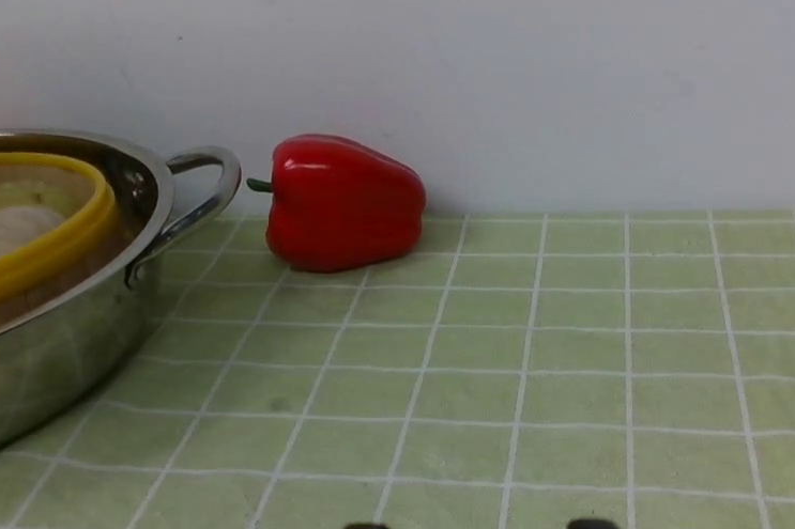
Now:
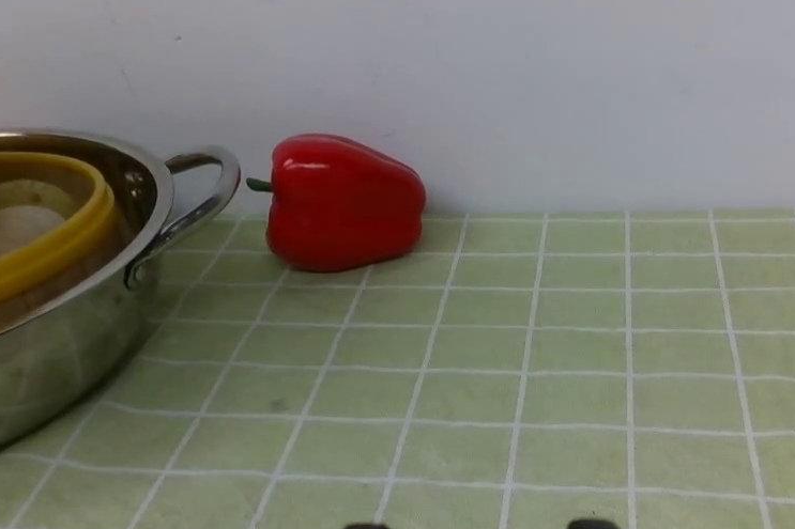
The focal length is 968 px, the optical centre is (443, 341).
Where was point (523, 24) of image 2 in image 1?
[523, 24]
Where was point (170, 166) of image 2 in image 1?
[171, 166]
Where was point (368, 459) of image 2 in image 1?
[368, 458]
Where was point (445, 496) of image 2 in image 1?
[445, 495]
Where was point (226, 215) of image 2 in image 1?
[227, 215]
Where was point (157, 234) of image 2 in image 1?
[158, 234]
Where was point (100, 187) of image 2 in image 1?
[100, 187]
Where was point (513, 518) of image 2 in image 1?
[512, 517]
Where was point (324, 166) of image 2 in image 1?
[325, 166]
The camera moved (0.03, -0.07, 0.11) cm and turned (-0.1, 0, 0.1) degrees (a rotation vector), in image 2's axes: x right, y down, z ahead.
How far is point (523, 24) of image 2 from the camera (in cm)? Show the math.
Same point in image 1: (523, 24)
Lens distortion: small
Without the rotation = (523, 24) rotated by (0.1, 0, -0.1) degrees = (522, 22)
Shift in y = 22 − 24 = -2 px, too small to triangulate
Depth ≈ 52.7 cm
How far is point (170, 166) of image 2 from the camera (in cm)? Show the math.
Same point in image 1: (171, 166)
Lens distortion: small
Without the rotation = (171, 166) rotated by (0.1, 0, -0.1) degrees = (171, 165)
Shift in x = 171 − 170 = 1 px, too small to triangulate
Depth ≈ 50.3 cm
